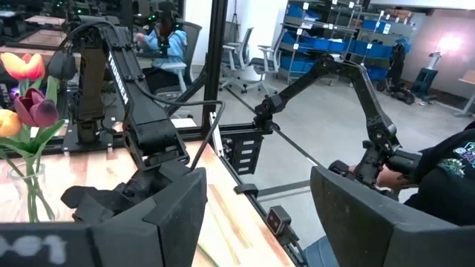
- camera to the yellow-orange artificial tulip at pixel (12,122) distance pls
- ~25.7 centimeters
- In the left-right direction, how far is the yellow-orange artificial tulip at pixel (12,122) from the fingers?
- Left: 25.6 centimeters
